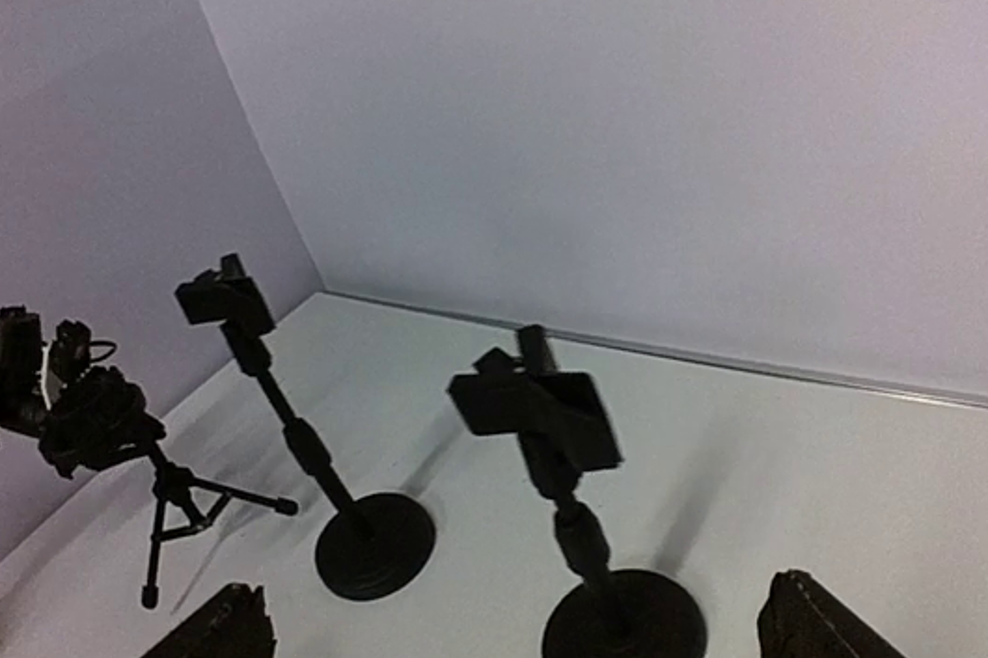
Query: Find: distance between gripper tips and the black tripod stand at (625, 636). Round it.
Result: 13 in
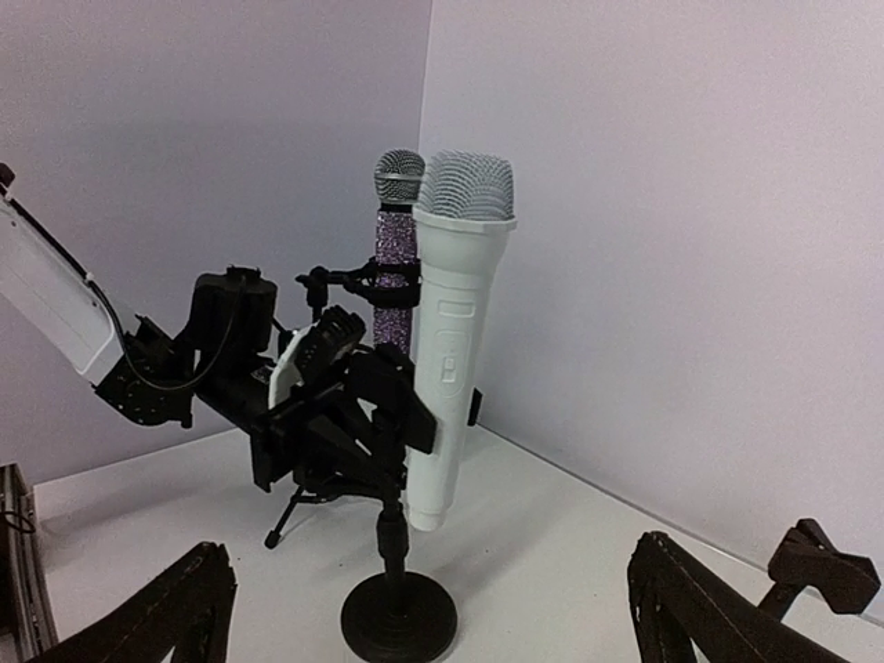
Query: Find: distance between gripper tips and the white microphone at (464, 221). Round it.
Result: 6 in
